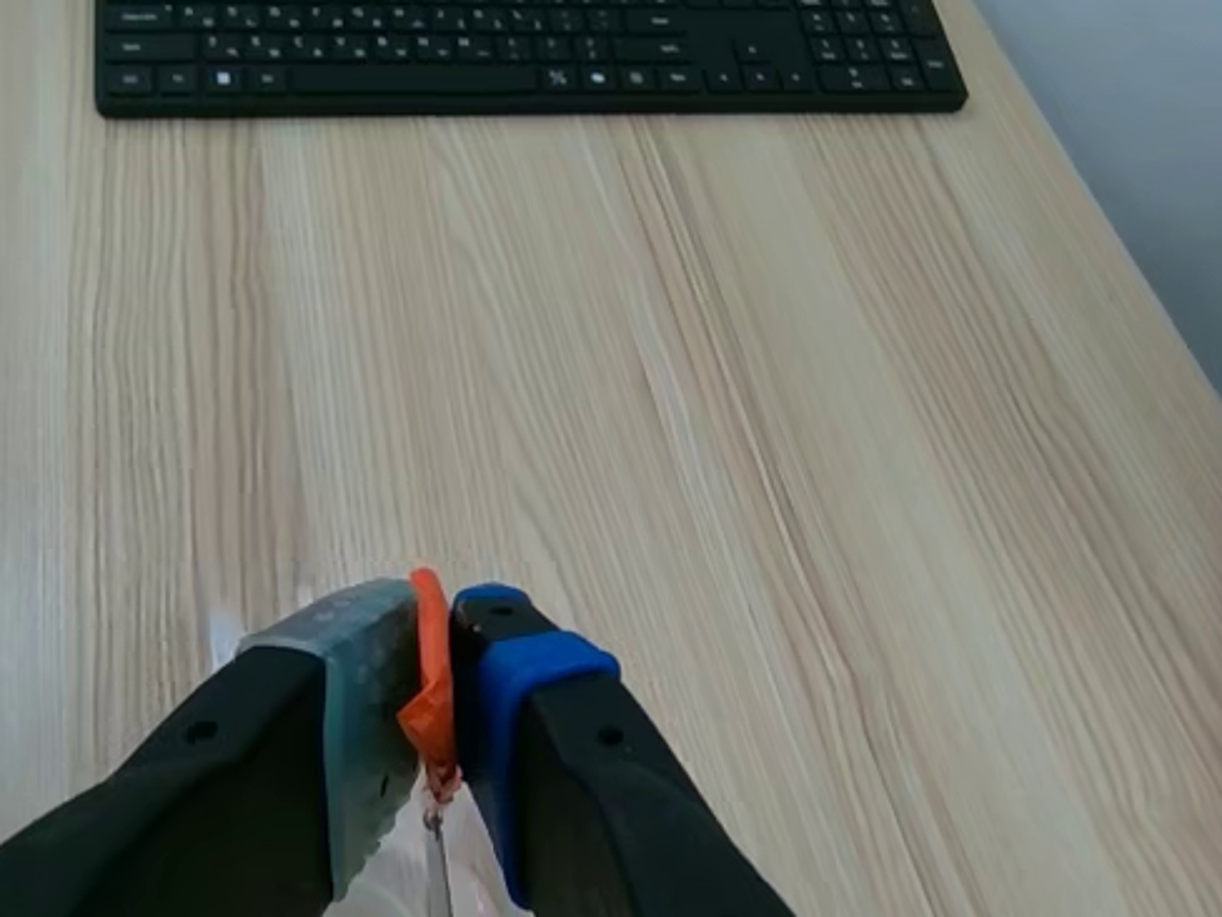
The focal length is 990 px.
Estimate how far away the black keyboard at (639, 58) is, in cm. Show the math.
Actual size ≈ 40.9 cm
Edge pixels: (96, 58), (952, 58)
Size in the image = 952 − 96 = 856 px
Distance from the camera = focal length × actual size / size in the image = 990 × 40.9 / 856 = 47.3 cm
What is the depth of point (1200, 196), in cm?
58.0
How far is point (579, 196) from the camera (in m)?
0.434
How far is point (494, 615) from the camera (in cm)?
11.7
